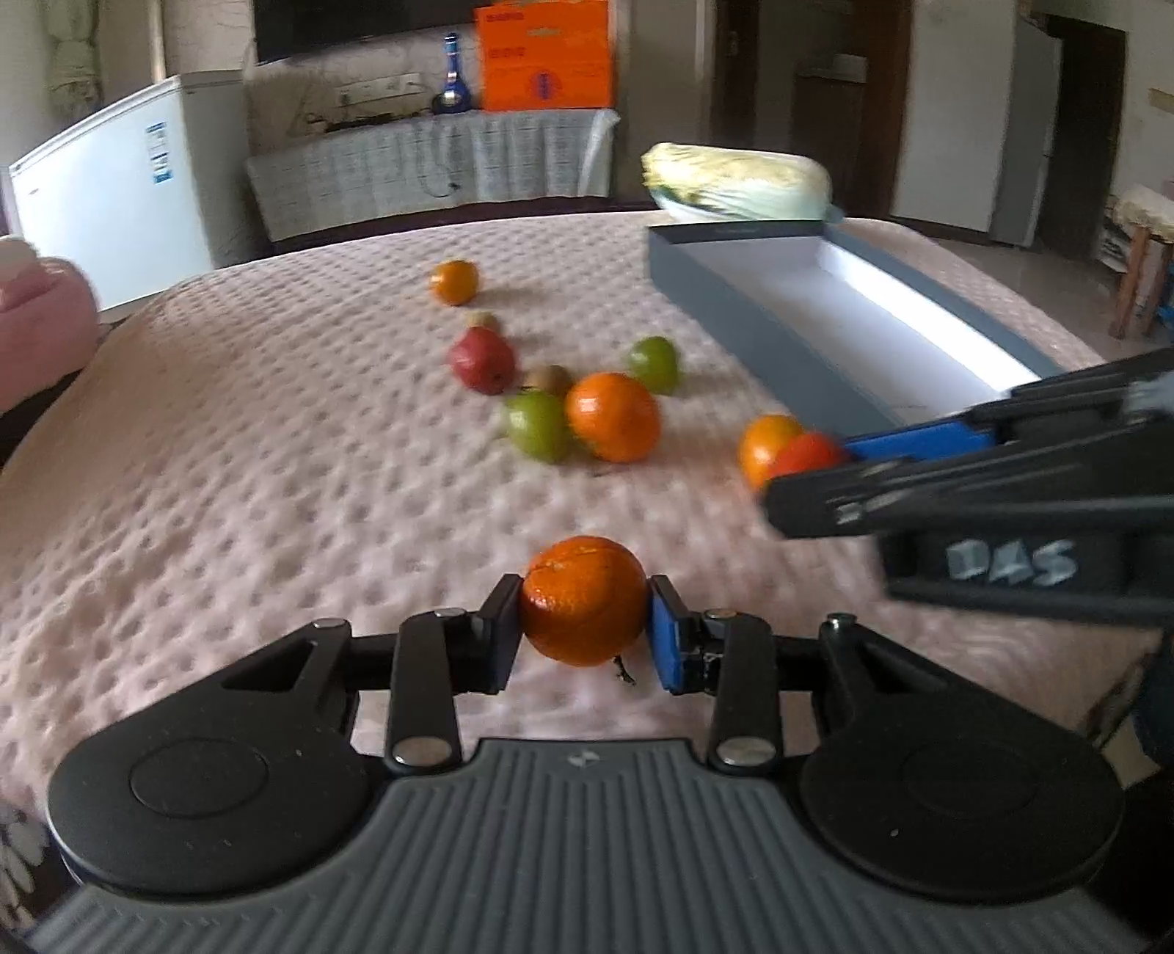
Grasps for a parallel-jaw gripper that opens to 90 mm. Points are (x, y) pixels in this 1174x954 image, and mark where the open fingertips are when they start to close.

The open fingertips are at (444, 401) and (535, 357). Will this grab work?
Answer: Yes

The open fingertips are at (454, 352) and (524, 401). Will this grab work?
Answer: Yes

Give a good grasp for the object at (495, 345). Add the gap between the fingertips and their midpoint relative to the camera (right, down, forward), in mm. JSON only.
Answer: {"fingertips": [[431, 382], [541, 368]], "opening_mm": 59, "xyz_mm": [-53, -45, 284]}

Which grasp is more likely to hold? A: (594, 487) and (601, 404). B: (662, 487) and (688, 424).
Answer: A

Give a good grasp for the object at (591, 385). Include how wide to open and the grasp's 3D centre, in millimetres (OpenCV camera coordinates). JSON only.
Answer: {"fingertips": [[495, 412], [681, 454]], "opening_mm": 88, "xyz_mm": [-1, -13, 243]}

